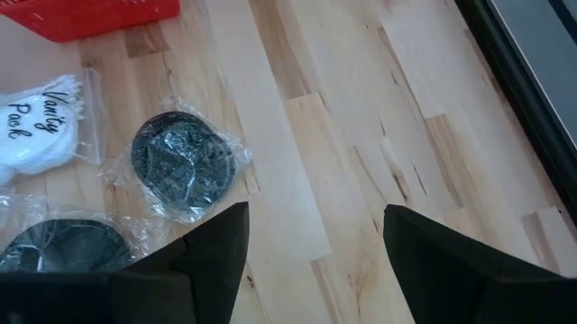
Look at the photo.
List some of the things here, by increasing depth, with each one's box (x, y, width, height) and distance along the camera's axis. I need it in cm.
- black round wrapped item: [0, 220, 133, 53], 22.6 cm
- black round wrapped item: [131, 112, 106, 100], 25.3 cm

